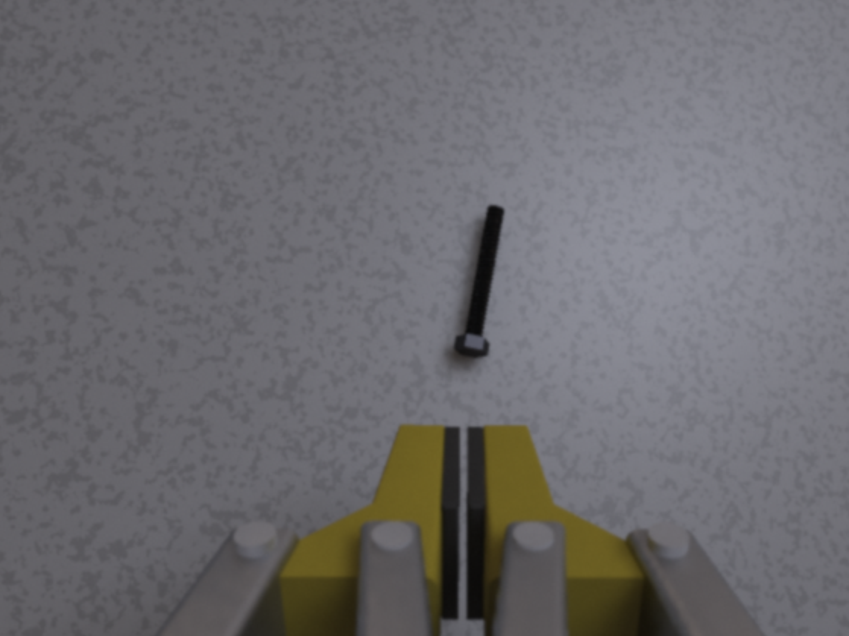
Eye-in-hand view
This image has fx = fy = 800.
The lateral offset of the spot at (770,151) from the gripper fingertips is 2.9 inches right.
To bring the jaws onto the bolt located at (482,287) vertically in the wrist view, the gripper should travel 0.5 inches up.
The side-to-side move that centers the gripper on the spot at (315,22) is 1.3 inches left.
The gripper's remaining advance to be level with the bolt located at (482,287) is 2.1 inches.
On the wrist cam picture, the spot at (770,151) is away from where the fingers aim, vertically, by 1.3 inches up.
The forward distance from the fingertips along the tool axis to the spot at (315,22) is 3.5 inches.
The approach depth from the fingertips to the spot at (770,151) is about 3.6 inches.
